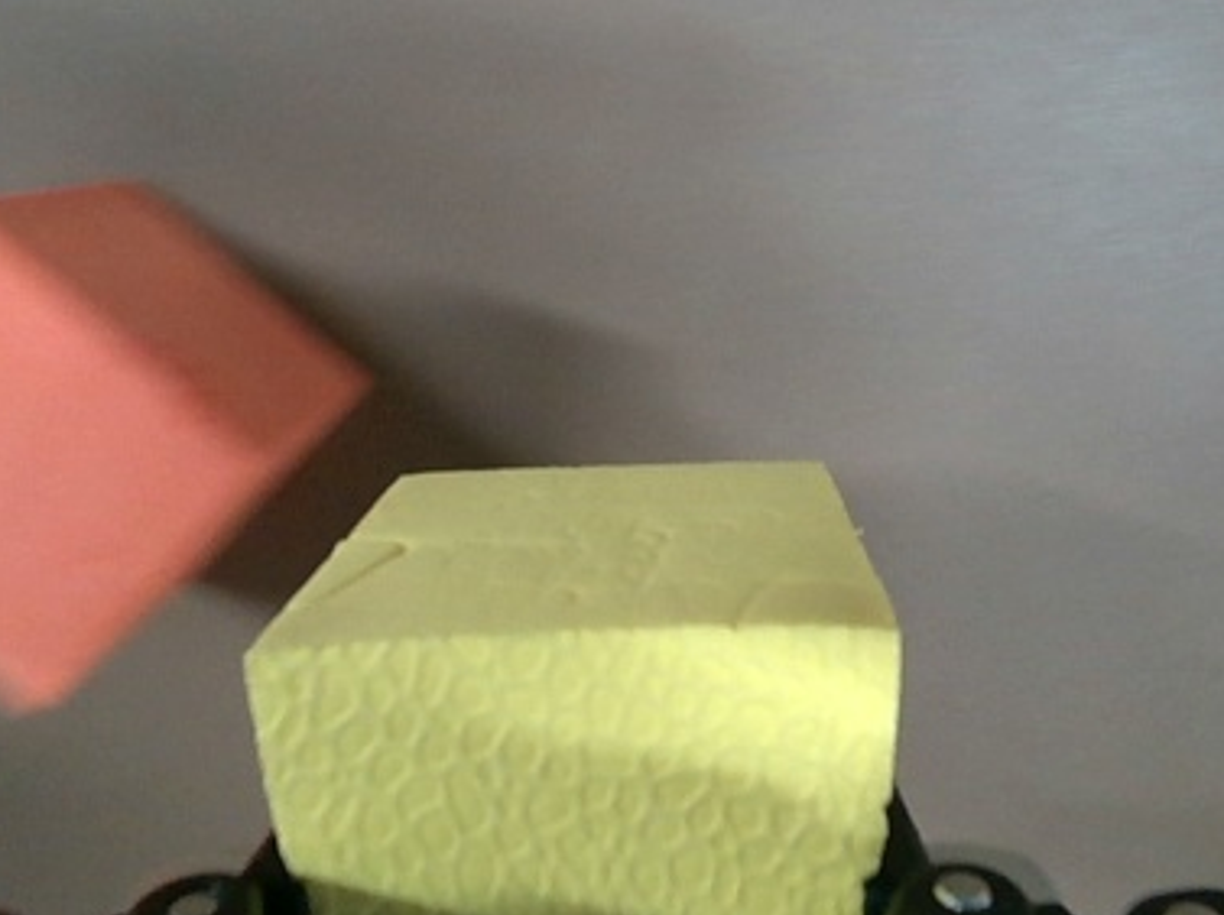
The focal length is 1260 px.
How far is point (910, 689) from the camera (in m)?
0.260
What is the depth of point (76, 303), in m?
0.195
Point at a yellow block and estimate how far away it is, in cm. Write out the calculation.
Location: (573, 708)
Edges: (264, 773), (891, 773)
Size in pixels = 891 - 264 = 627 px
True size ≈ 5.9 cm
Distance = focal length × true size / size in pixels = 1260 × 5.9 / 627 = 11.9 cm
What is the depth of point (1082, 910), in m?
0.268
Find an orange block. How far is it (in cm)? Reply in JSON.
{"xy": [60, 394], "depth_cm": 19.4}
